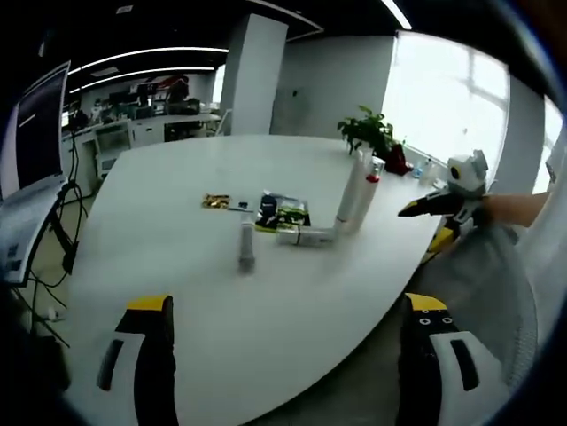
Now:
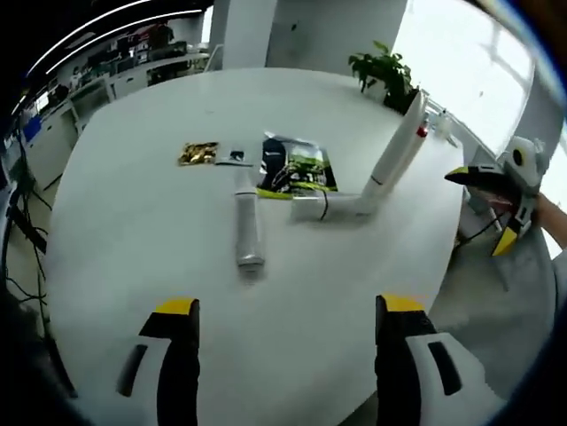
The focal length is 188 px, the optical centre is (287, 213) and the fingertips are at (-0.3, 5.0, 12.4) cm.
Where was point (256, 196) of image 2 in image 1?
[253, 227]
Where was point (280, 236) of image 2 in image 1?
[268, 254]
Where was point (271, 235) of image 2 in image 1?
[262, 254]
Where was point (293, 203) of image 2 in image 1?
[278, 233]
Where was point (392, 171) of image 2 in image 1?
[351, 211]
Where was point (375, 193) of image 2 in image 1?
[340, 229]
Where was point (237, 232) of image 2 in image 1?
[240, 249]
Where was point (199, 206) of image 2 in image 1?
[216, 232]
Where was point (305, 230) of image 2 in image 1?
[285, 250]
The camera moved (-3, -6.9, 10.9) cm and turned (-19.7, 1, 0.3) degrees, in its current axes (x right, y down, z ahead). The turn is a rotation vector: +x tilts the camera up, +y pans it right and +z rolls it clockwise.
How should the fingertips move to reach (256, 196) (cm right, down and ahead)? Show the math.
In image 1: (253, 227)
Lens distortion: small
Corrected for the turn = (253, 227) rotated by (19.7, -1, -0.3) degrees = (248, 161)
Disparity in y = 161 - 196 = -35 px
Pixels from centre = 161 - 213 = -52 px
Depth = (focal length * move down - pixels from centre * move ahead) / disparity = (188 * (-6.9) - (-52) * 10.9) / (-35) = (-1297.2 - (-566.8)) / (-35) = -730.4 / (-35) = 20.9 cm
Right of the camera = (x - centre x) * depth / focal length = (256 - 287) * 20.9 / 188 = -3.4 cm
Down from the camera = (y - centre y) * depth / focal length = (196 - 213) * 20.9 / 188 = -1.9 cm
From the fingertips = (right, down, depth) - fingertips = (-3.4, -1.9, 20.9) - (-0.3, 5.0, 12.4) = (-3.1, -6.9, 8.5) cm
Would the fingertips close on that exact spot? no
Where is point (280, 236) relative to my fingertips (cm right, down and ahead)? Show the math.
In image 1: (268, 254)
Lens distortion: small
Corrected for the turn = (268, 254) rotated by (19.7, -1, -0.3) degrees = (265, 189)
Disparity in y = 189 - 236 = -47 px
Pixels from centre = 189 - 213 = -24 px
Depth = (focal length * move down - pixels from centre * move ahead) / disparity = (188 * (-6.9) - (-24) * 10.9) / (-47) = (-1297.2 - (-261.6)) / (-47) = -1035.6 / (-47) = 22.0 cm
Right of the camera = (x - centre x) * depth / focal length = (280 - 287) * 22.0 / 188 = -0.8 cm
Down from the camera = (y - centre y) * depth / focal length = (236 - 213) * 22.0 / 188 = 2.7 cm
From the fingertips = (right, down, depth) - fingertips = (-0.8, 2.7, 22.0) - (-0.3, 5.0, 12.4) = (-0.5, -2.3, 9.6) cm
Would the fingertips close on that exact spot? no
